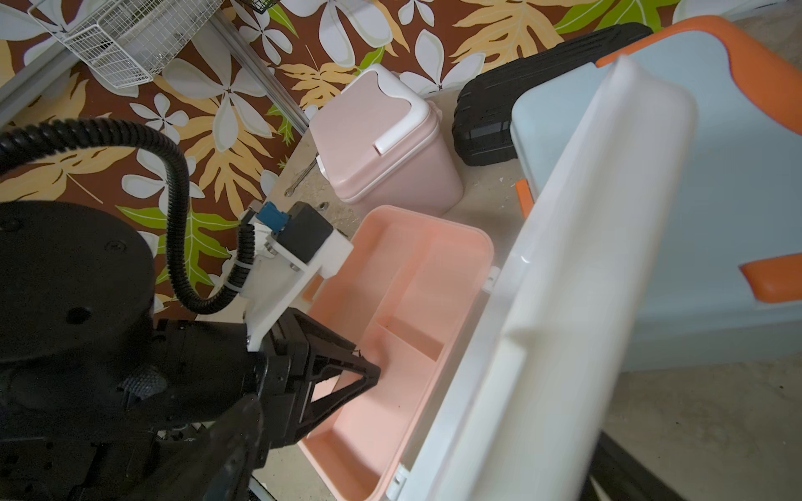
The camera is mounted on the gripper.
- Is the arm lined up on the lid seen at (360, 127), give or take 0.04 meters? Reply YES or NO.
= NO
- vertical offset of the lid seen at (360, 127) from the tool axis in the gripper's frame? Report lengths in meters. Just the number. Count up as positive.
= 0.06
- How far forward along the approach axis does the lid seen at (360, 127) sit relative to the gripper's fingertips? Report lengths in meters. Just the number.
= 0.34
